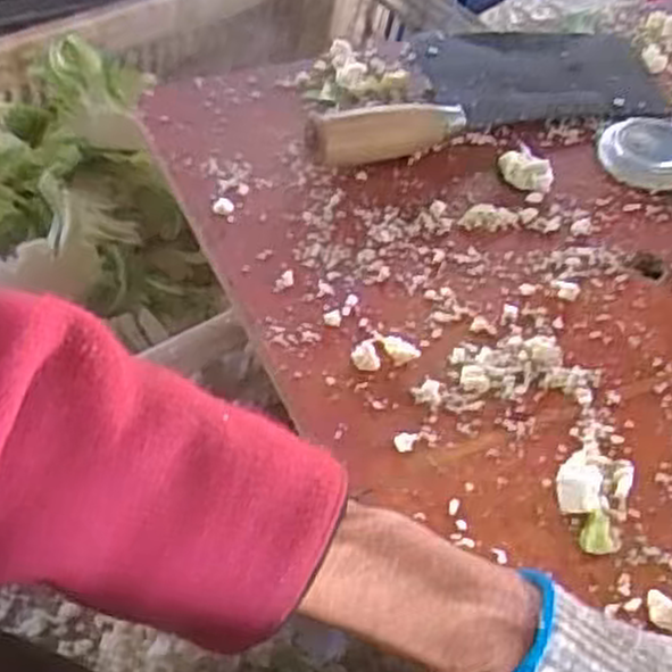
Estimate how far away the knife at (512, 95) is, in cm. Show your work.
Edges: (310, 124), (649, 71)
Real size across the view ≈ 21.8 cm
Apparent size = √((649 − 310)² + (124 − 71)²) = 343 px
Focal length ≈ 910 px
Distance from the camera = focal length × real size ÷ apparent size = 910 × 21.8 ÷ 343 = 57.8 cm
